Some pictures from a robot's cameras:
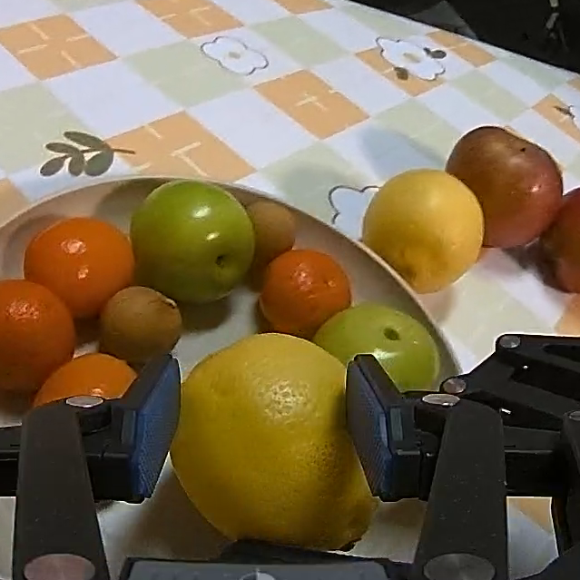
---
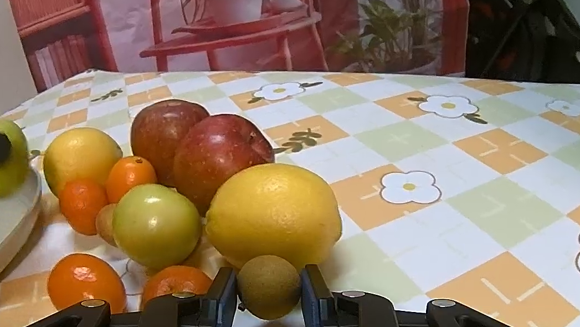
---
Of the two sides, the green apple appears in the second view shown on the left.
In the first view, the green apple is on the left.
